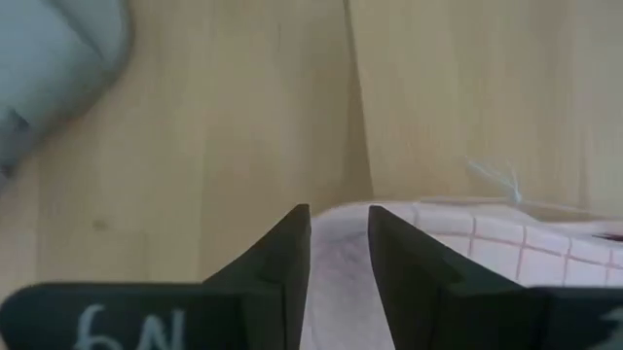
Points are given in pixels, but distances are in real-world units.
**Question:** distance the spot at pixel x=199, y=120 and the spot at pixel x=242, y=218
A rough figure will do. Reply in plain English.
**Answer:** About 10 centimeters apart.

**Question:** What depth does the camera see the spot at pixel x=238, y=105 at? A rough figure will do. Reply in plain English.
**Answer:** It's 31 centimeters away.

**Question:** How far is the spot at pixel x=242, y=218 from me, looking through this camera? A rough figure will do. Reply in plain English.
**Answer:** 32 centimeters, roughly.

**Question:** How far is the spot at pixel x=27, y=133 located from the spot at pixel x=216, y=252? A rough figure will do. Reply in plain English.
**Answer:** approx 18 centimeters

